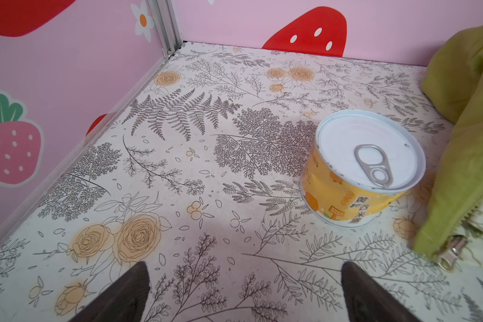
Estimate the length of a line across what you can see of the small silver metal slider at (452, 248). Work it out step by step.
True span ≈ 2.9 cm
Edges: (442, 268), (459, 235)
Span in the image = √((459 − 442)² + (268 − 235)²) = 37 px
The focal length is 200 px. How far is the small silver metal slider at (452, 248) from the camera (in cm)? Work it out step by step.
Depth = focal length × true span ÷ span in the image = 200 × 2.9 ÷ 37 = 15.7 cm
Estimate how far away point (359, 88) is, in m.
0.292
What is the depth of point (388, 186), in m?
0.129
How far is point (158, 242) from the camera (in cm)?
16.9
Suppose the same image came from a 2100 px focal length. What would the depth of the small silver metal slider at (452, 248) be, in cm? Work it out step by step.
Depth = focal length × true span ÷ span in the image = 2100 × 2.9 ÷ 37 = 164.6 cm
